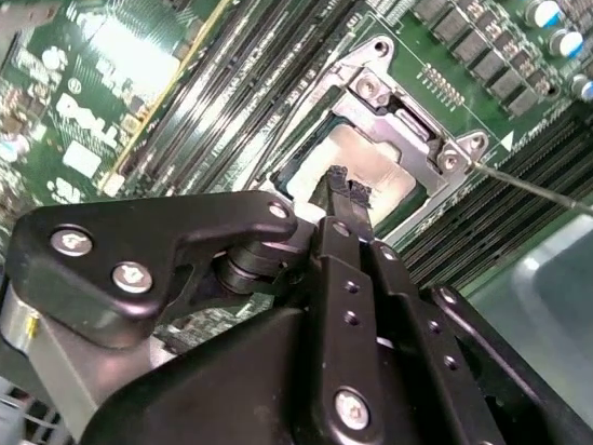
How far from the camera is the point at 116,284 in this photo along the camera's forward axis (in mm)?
68

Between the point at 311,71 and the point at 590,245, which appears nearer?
the point at 311,71

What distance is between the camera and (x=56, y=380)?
0.223 ft

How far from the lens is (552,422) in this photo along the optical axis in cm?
8.3

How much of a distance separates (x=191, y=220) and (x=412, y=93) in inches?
4.41

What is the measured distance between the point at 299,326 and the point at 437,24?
0.121m

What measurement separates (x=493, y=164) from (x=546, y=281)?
0.195 ft

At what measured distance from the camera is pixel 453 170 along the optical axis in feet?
0.579

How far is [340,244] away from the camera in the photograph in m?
0.112

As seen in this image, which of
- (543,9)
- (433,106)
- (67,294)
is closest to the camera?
(67,294)

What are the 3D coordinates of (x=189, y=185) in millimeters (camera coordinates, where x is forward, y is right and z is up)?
(188, -46, 16)

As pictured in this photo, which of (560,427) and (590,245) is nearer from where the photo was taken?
(560,427)

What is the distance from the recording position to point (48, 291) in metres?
0.067

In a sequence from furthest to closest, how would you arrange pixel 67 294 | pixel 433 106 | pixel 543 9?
pixel 433 106, pixel 543 9, pixel 67 294

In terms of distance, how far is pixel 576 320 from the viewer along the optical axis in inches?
6.59

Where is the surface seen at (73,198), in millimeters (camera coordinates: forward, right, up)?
(197, -102, 11)

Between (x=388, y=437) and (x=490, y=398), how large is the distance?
0.044m

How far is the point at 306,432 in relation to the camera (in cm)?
6.0

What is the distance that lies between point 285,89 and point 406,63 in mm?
47

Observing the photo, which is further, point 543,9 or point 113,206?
point 543,9

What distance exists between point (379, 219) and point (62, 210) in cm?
13.7

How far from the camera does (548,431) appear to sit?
0.082 m

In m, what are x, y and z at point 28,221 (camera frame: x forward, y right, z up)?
(0.070, -0.044, 0.000)
